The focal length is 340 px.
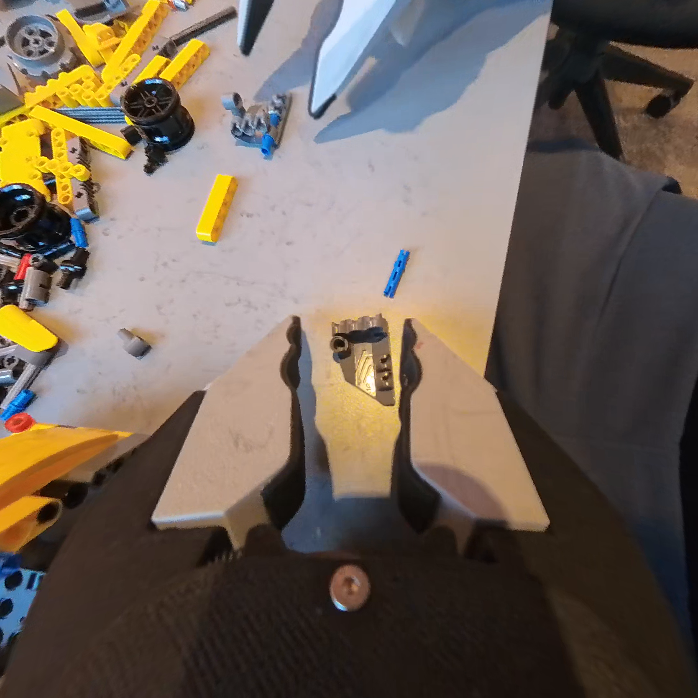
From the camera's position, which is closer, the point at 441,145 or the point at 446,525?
the point at 446,525

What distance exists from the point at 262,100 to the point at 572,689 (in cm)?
26.4

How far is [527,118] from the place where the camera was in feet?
0.612

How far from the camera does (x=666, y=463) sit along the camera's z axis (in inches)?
7.72

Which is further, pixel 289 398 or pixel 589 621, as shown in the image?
pixel 289 398

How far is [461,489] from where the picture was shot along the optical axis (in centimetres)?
6.7

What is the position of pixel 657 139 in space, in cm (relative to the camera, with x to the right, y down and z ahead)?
(88.3, -60.0, 96.1)

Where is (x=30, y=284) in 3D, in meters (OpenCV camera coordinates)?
(-0.161, -0.032, 0.172)

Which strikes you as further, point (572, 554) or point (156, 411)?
point (156, 411)

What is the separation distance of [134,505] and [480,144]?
0.217 m

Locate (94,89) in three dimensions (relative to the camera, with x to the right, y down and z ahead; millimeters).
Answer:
(-155, -158, 209)

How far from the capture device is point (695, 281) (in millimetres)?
227

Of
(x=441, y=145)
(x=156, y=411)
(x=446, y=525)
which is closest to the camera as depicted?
(x=446, y=525)

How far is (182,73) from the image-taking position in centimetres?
21.1

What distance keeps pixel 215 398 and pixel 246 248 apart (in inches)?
4.37

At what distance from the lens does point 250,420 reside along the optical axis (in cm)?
8.4

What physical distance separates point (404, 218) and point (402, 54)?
116 mm

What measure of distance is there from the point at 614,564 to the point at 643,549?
194mm

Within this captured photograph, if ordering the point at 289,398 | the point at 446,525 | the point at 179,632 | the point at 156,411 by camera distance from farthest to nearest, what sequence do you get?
the point at 156,411
the point at 289,398
the point at 446,525
the point at 179,632

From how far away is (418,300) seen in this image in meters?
0.162

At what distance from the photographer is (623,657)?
1.74 inches

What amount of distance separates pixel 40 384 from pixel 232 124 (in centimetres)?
16.7

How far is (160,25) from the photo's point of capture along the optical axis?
23.0 cm
